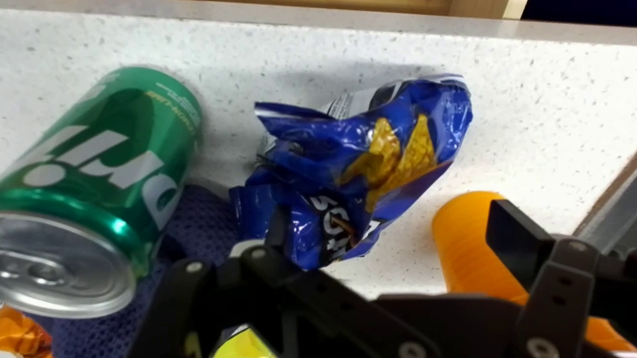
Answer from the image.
Prompt: Pixel (576, 81) — depth? I need it in millimetres. Reply in plain English.
Response: Maybe 207 mm.

Prompt: Looking at this photo, is the green soda can at pixel (109, 149) or the crumpled blue chip bag at pixel (349, 158) farther from where the picture was taken? Reply in plain English.
Response: That's the crumpled blue chip bag.

Prompt: Can you measure the crumpled blue chip bag at pixel (349, 158) to the green soda can at pixel (109, 149)? I need it in millimetres. Reply in plain English.
Response: About 94 mm apart.

Prompt: Is the distance from the camera to the orange cup at pixel (463, 228) smaller than the distance from the camera to pixel (90, 335)? True or false?
Response: false

Prompt: Camera distance of pixel (239, 180)? I need it in millimetres. Reply in plain English.
Response: Around 236 mm.

Prompt: Tell me the distance from the camera to pixel (314, 68). I need it in millimetres. Reply in plain English.
Response: The depth is 191 mm.

Prompt: I'm wondering how far the orange cup at pixel (463, 228) is from pixel (468, 131). I need it in millimetres. Reply in plain English.
Response: Estimated: 62 mm.

Prompt: Looking at this photo, what's the depth of pixel (448, 155)? I need it in millimetres. Reply in plain English.
Response: Around 175 mm.

